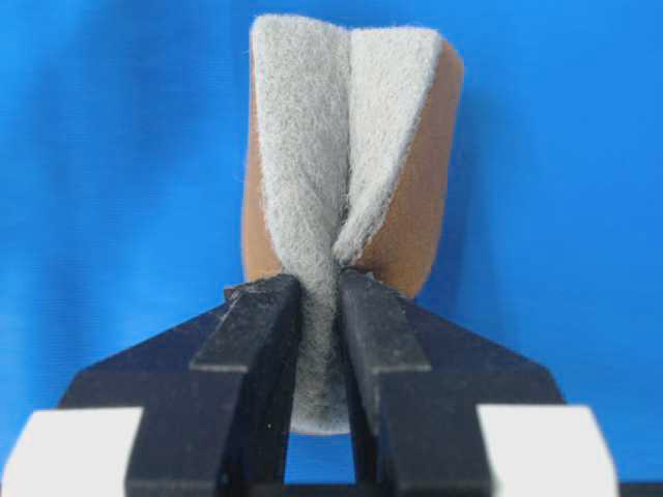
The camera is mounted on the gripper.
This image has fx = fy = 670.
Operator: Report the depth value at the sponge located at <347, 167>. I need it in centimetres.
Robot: 16.4
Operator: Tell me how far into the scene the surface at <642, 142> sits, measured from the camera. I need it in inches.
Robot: 7.2
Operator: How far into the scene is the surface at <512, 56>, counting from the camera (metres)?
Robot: 0.187
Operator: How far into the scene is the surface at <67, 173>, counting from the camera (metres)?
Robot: 0.193
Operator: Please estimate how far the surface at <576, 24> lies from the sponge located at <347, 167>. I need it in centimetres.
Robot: 8.1
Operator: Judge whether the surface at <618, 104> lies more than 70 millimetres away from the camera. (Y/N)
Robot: Y
